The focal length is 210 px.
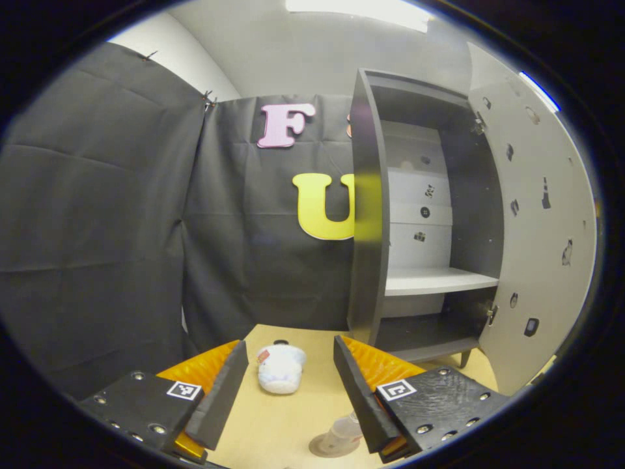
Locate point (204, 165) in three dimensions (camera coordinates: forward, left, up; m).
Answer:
(0.824, 0.495, 0.372)

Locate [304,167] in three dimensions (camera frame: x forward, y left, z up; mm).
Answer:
(857, 30, 331)

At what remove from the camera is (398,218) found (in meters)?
0.641

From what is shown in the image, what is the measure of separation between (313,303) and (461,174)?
0.781m

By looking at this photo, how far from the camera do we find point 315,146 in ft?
2.860

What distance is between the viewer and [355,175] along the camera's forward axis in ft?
2.054

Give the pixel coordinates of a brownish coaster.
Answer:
(325,447)

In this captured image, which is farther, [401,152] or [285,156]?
[285,156]

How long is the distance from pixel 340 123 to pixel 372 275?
2.821 feet

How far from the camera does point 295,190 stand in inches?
32.93

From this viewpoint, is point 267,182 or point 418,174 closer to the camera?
point 418,174

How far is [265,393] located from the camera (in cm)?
36.6

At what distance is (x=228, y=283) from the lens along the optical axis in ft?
2.686

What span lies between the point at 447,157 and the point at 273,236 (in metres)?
0.780

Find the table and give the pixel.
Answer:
(278, 436)

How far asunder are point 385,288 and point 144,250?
77.2 cm

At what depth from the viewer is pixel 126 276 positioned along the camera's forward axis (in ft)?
1.572

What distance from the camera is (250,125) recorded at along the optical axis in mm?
874

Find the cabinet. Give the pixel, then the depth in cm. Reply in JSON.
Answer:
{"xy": [428, 215], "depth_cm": 63.4}

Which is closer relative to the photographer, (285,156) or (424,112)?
(424,112)

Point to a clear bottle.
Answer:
(345,431)
